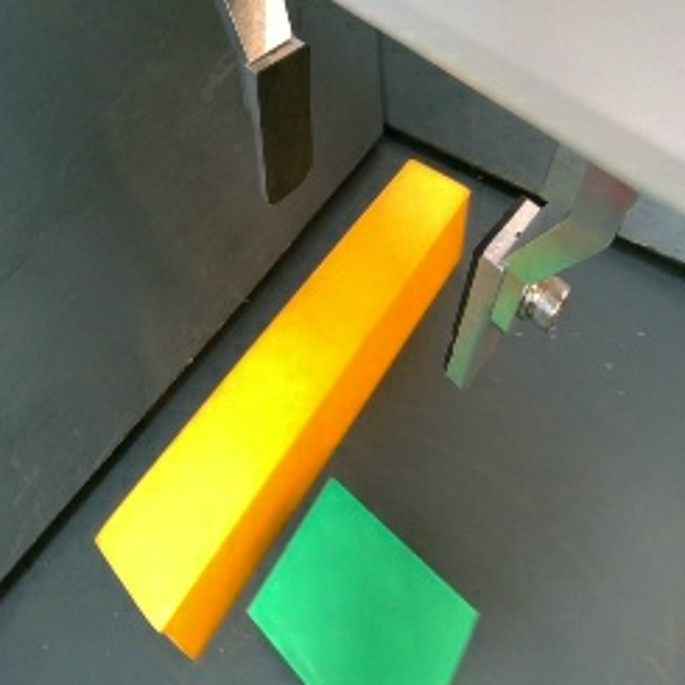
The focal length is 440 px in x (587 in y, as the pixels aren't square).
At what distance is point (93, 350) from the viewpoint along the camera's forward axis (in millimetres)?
193

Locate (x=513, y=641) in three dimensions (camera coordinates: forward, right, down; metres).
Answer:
(0.161, 0.063, 0.083)

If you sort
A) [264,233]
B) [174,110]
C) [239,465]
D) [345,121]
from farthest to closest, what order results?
[345,121], [264,233], [174,110], [239,465]

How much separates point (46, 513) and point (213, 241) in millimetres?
119

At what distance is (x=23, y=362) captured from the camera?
7.01 inches

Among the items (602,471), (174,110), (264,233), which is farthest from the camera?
(264,233)

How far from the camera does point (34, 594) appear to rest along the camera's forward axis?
17.6 centimetres

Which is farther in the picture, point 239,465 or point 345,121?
point 345,121

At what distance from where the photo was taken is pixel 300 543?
0.496 feet

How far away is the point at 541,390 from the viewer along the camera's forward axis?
211 mm

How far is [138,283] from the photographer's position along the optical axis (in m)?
0.206

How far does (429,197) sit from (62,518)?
0.206m

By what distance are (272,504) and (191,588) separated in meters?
0.038

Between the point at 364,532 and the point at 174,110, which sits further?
the point at 174,110

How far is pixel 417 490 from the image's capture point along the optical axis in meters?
0.190

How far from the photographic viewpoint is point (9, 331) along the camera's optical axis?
0.577 ft

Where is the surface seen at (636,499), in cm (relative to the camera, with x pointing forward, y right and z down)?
(18.4, 12.4, 5.0)

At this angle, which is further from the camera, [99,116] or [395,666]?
[99,116]

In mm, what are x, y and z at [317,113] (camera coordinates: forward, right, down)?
(264, -15, -104)

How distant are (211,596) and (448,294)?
163 mm

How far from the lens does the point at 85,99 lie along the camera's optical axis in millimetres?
196

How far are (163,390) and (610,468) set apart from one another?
20.6 centimetres

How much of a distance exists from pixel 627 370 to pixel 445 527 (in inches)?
4.41
